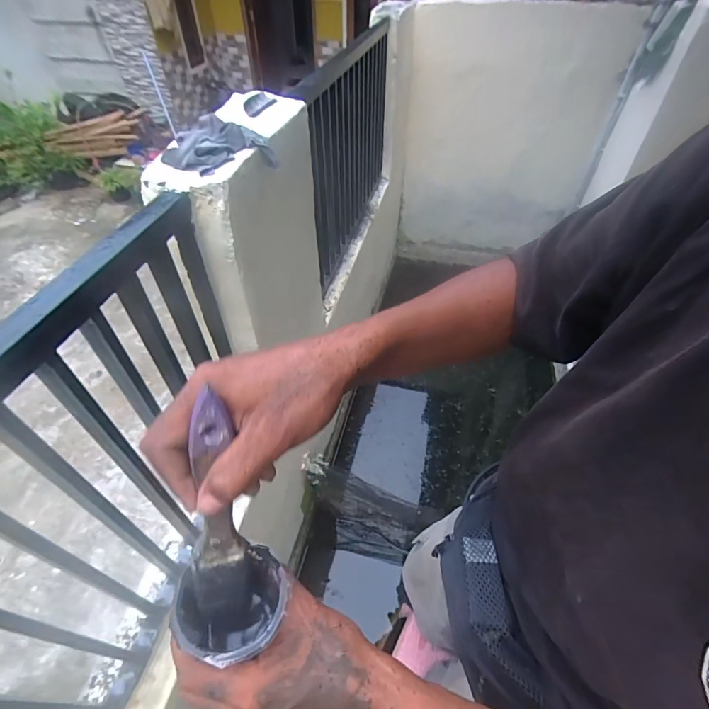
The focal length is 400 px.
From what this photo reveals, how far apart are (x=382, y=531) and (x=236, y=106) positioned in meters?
1.487

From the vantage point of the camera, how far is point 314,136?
1.127m

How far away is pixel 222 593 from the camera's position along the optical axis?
26.3 cm

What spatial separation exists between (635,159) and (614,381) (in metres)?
1.822

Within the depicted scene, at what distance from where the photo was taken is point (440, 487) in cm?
167.7

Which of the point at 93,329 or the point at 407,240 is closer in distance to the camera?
the point at 93,329

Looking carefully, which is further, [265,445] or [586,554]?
[586,554]

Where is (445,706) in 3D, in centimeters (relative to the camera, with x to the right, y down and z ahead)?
(6.0, 23.1, 26.5)

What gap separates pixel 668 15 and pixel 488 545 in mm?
2065

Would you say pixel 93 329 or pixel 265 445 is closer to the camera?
pixel 265 445

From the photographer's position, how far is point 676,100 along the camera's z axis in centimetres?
141.9

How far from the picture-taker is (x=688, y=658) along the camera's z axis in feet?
0.654

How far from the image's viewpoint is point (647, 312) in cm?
24.1

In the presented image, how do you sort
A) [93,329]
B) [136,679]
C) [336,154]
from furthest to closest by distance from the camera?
[336,154], [136,679], [93,329]

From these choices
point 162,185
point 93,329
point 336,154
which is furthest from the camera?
point 336,154

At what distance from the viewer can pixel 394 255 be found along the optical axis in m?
2.697

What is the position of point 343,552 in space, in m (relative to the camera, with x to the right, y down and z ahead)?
(-0.050, 0.892, 1.813)

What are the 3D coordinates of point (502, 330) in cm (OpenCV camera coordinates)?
(13.2, -2.2, 35.6)

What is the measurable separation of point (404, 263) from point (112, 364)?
2.405m

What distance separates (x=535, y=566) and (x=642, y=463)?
0.155 meters

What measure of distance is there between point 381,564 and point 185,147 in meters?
1.784

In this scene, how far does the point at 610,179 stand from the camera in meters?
1.688

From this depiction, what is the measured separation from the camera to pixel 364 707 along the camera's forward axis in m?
0.263
